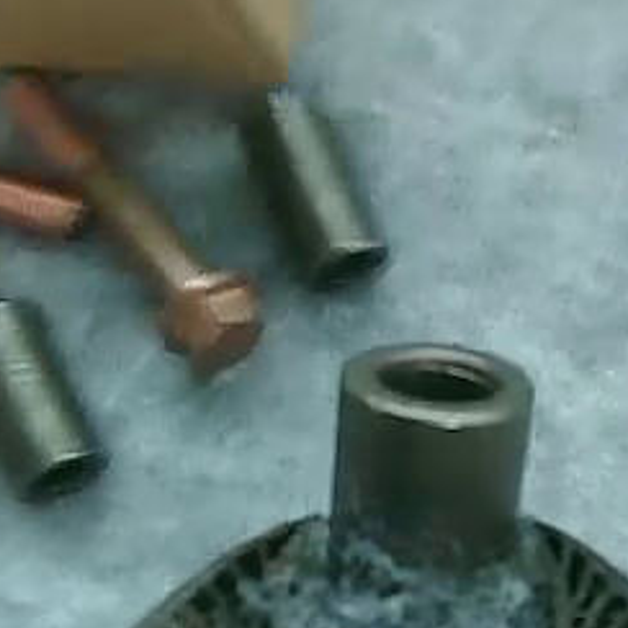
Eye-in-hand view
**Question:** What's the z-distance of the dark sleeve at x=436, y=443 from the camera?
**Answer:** 102 millimetres

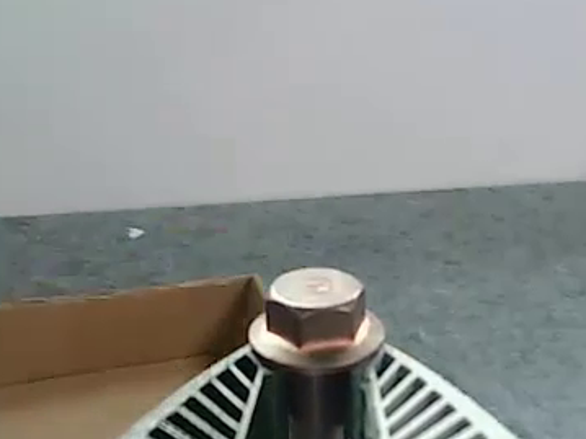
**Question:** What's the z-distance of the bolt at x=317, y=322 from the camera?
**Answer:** 110 millimetres

